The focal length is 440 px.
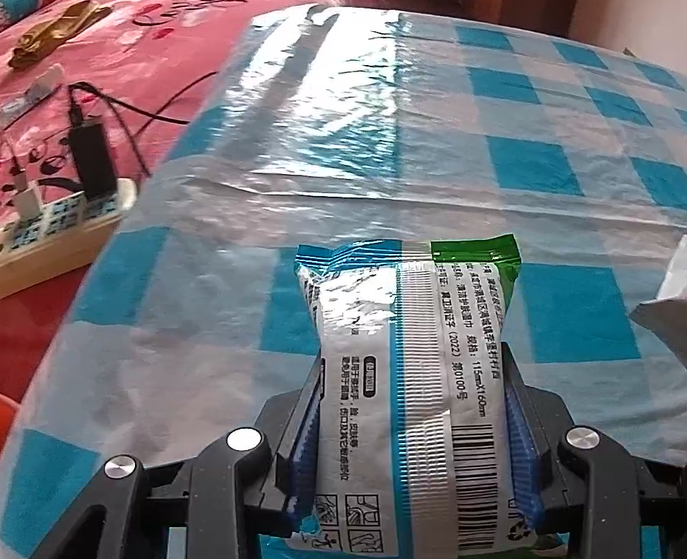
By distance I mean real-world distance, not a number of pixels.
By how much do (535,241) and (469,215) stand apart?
3.7cm

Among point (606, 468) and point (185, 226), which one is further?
point (185, 226)

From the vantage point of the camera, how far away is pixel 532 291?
187mm

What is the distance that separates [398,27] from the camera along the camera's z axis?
38.4cm

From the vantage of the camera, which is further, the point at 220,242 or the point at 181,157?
the point at 181,157

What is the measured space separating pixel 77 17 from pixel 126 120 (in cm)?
71.4

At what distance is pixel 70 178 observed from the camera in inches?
16.71

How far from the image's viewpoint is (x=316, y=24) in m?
0.375

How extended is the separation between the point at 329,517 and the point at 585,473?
53 mm

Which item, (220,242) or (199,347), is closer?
(199,347)

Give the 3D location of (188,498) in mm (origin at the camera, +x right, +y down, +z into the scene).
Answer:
(-31, 42, 72)

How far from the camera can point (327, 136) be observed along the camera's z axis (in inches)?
10.22

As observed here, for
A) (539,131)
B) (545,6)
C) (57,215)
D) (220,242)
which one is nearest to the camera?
(220,242)

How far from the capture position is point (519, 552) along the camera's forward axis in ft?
0.257

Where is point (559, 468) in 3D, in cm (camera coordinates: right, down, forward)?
(3.9, 3.7, 6.9)

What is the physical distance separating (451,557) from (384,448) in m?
0.030

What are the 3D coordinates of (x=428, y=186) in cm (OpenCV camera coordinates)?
(4.6, -5.1, 23.1)

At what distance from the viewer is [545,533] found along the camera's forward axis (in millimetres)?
61

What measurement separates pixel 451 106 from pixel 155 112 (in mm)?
387

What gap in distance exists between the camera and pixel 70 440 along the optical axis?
5.60 inches

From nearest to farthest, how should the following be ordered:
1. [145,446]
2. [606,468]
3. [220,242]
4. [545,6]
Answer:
[606,468] → [145,446] → [220,242] → [545,6]

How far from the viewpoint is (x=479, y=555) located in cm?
7.8

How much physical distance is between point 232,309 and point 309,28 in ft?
1.010
